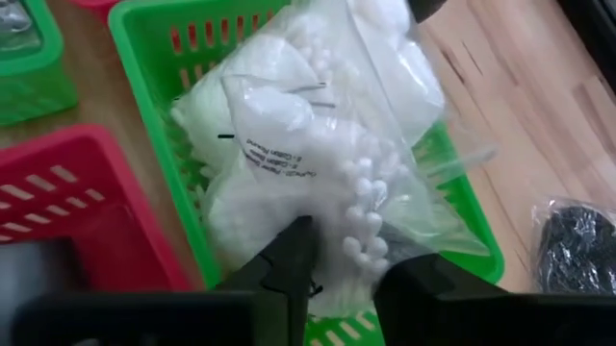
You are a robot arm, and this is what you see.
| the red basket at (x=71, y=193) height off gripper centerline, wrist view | 0.6 cm up |
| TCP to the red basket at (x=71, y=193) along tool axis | 1.5 cm |
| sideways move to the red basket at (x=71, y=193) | 10.3 cm to the left |
